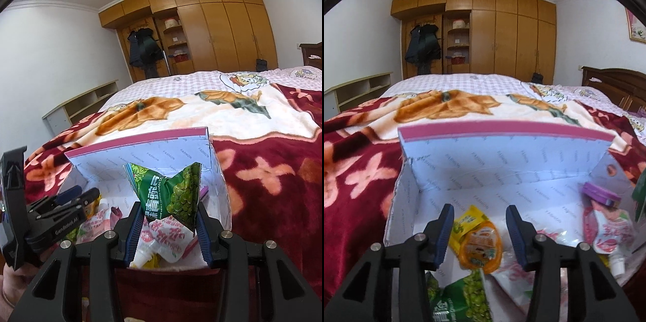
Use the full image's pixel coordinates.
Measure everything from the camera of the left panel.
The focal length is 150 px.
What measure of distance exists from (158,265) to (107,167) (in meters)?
0.202

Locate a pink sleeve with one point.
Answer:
(0,292)

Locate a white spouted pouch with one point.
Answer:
(164, 240)

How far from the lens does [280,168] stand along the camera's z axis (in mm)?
182

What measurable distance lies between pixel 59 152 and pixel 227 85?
78.9 cm

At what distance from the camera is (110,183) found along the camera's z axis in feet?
0.964

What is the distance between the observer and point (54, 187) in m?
0.339

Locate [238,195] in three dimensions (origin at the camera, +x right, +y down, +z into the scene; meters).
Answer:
(0.105, 0.046, 0.185)

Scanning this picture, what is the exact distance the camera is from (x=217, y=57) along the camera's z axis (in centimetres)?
203.9

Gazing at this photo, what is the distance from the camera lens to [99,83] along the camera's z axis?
2112 mm

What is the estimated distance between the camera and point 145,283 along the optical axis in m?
0.144

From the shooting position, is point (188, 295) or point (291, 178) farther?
point (291, 178)

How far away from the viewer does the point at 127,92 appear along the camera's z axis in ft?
3.201

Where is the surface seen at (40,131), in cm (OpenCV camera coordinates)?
(-127.5, -31.7, 121.3)

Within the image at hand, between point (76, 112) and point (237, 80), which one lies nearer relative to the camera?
point (237, 80)

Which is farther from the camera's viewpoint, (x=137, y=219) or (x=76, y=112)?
(x=76, y=112)

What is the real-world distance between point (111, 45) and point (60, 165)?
10.224 feet

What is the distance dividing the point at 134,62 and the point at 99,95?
1600 millimetres

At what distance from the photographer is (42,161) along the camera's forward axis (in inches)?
15.41
